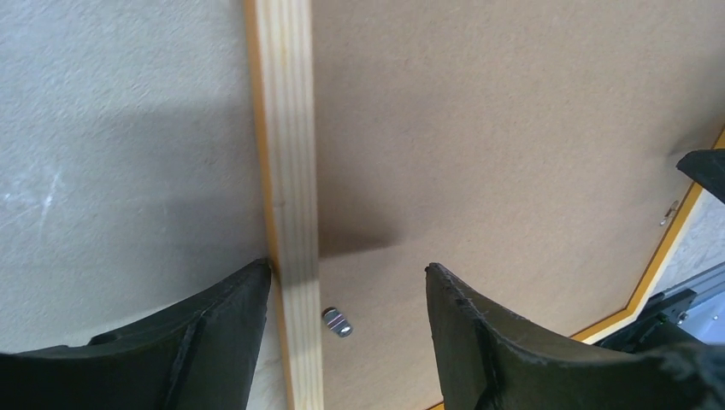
**At which pixel can you see any board, and how far away, in mm? Format: JSON**
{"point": [496, 128], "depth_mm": 170}

**What distance separates pixel (366, 394) from pixel (633, 174)? Give it in mm. Format: JSON**
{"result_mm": 229}

